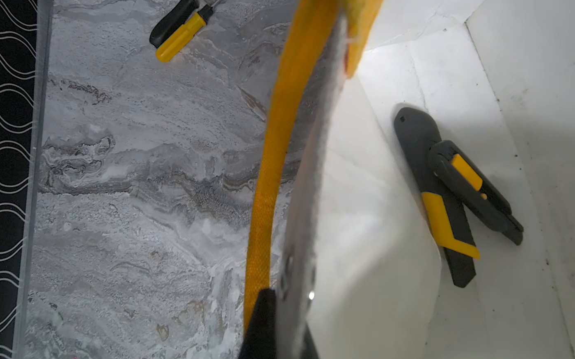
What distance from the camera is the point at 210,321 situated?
0.983 feet

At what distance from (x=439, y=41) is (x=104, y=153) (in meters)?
0.410

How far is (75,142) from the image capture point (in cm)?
35.5

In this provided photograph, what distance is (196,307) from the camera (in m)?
0.303

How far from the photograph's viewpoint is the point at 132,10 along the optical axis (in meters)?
0.362

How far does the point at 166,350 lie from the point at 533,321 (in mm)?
348

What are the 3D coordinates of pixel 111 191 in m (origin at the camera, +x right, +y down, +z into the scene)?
(-0.216, 0.013, 0.337)

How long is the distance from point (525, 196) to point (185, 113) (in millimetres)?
365

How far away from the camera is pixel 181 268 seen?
1.020 feet

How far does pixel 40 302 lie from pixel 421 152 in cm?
45.4

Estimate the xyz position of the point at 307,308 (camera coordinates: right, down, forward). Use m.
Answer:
(0.005, 0.029, 0.070)

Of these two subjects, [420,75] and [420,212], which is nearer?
[420,212]

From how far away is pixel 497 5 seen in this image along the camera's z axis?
0.230 meters

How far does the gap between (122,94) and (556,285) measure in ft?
1.635

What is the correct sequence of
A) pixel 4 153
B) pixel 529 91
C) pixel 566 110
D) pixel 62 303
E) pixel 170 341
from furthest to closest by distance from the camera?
pixel 4 153 → pixel 62 303 → pixel 170 341 → pixel 529 91 → pixel 566 110

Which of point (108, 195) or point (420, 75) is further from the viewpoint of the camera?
point (108, 195)

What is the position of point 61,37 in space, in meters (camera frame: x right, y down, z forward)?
(-0.331, -0.195, 0.379)

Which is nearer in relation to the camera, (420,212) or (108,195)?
(420,212)

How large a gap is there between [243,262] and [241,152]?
0.112m

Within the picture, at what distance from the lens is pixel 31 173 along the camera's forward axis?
0.368 metres

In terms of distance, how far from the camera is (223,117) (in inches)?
12.71

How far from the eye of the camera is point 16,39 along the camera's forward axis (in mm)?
395

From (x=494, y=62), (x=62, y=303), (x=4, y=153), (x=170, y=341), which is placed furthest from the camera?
(x=4, y=153)
